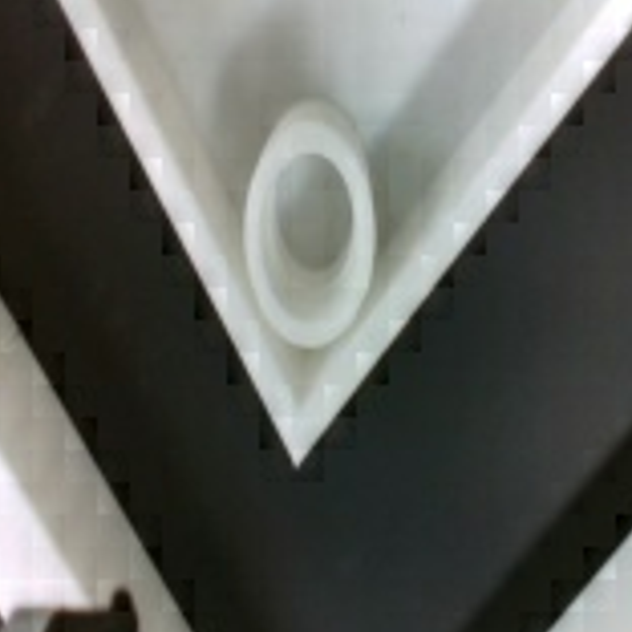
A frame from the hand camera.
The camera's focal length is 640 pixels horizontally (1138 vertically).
the spot at pixel 439,605 z-depth - 20.6 cm
more distant: the spot at pixel 257,536 or the spot at pixel 249,257 - The spot at pixel 257,536
measured depth of the spot at pixel 38,322 - 19.4 cm
the spot at pixel 605,573 camera range - 19.6 cm
measured depth of the spot at pixel 504,463 - 19.7 cm
Distance (the spot at pixel 504,463, the spot at pixel 257,536) - 7.9 cm
